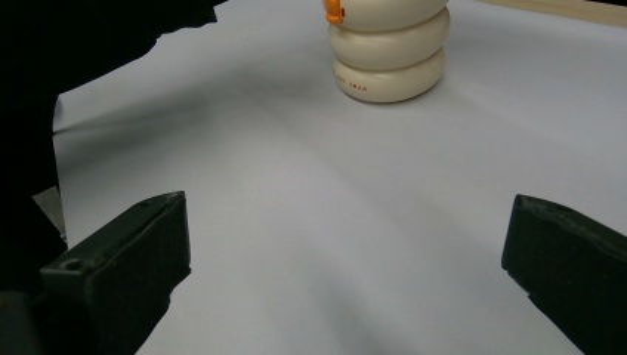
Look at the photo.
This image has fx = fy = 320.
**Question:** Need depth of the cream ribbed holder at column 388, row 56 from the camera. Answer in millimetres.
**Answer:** 250 mm, roughly.

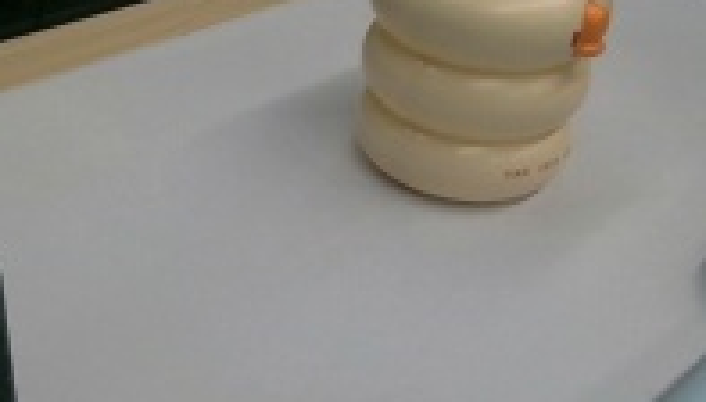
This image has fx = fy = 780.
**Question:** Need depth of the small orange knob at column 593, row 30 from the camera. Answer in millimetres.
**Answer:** 314 mm, roughly.

